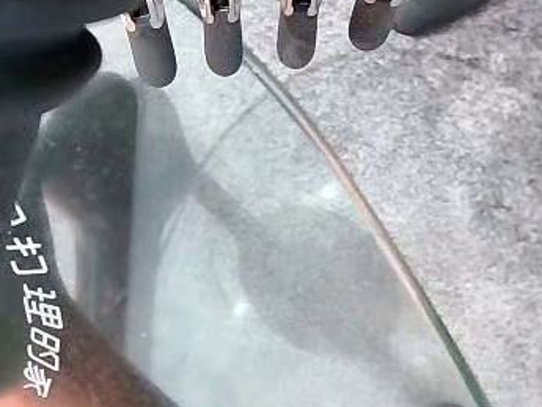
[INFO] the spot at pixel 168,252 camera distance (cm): 24.4
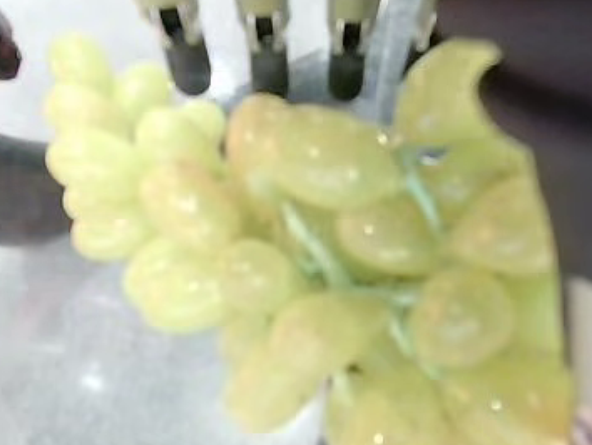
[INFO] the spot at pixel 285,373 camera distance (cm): 12.4
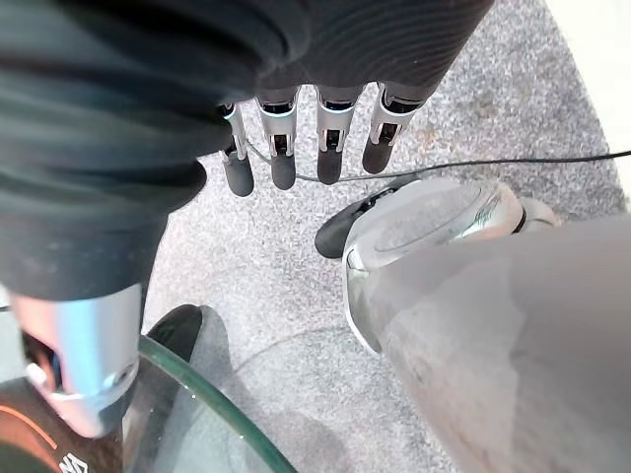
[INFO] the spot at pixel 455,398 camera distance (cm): 11.8
